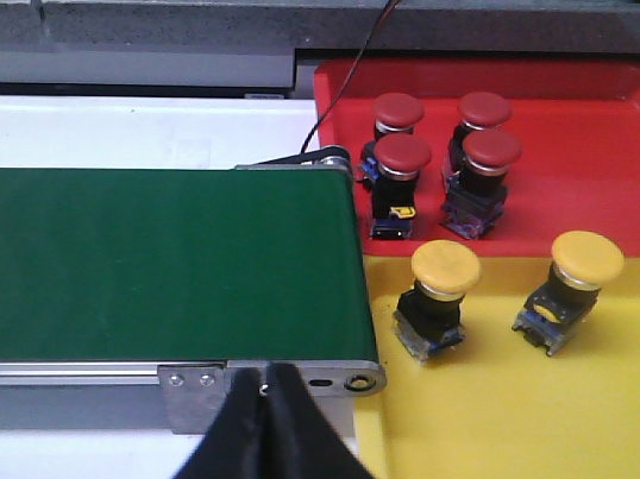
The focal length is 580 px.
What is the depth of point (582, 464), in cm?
32.4
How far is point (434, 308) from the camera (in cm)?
33.5
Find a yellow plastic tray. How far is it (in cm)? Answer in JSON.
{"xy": [513, 445], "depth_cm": 33.2}
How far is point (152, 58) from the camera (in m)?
0.55
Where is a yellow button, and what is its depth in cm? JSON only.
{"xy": [445, 265], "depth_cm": 32.3}
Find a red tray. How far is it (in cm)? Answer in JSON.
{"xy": [579, 118], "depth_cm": 55.1}
